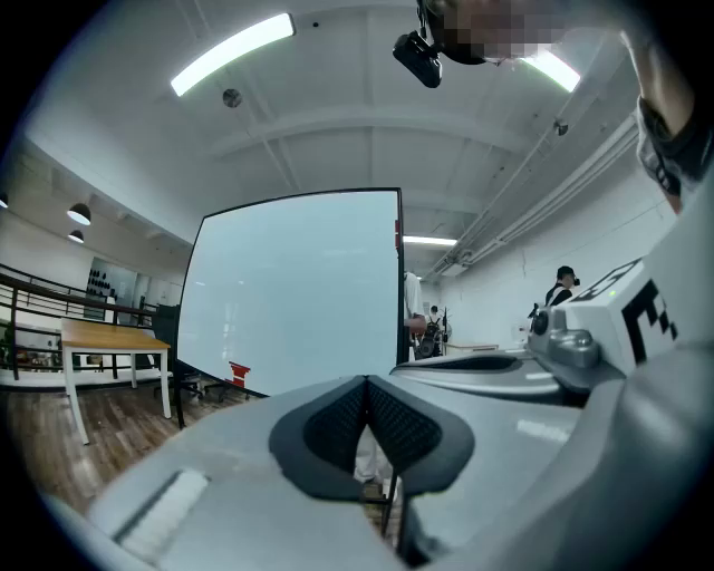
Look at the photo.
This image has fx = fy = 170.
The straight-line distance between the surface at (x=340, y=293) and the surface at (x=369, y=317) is 133 millimeters.
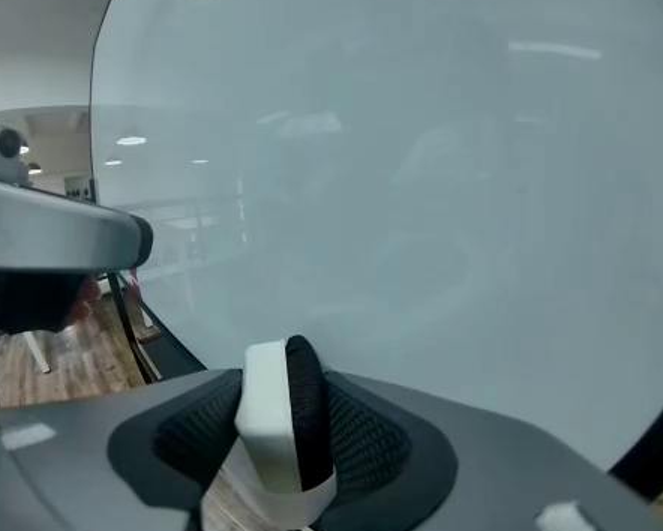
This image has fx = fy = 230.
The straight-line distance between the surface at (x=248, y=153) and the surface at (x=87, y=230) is 104 millimeters.
